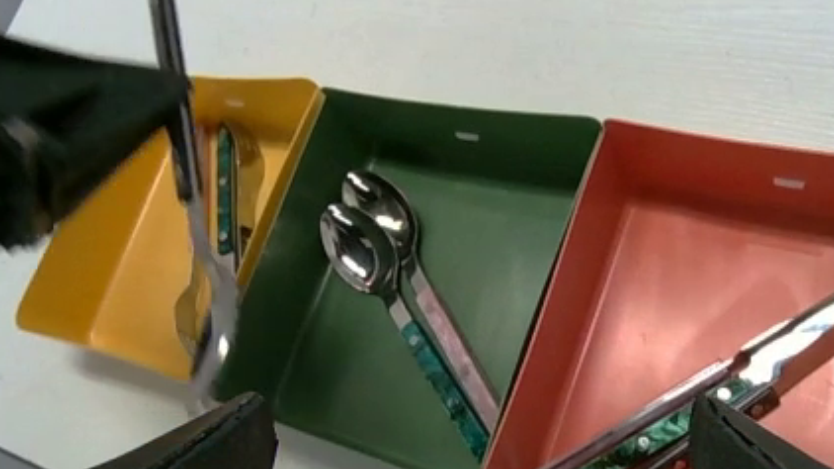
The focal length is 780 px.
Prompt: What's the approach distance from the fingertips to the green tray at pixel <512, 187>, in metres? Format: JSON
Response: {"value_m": 0.283}

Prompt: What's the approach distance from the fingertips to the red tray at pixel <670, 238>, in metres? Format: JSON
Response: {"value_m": 0.225}

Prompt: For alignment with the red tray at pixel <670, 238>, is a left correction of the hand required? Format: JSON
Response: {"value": false}

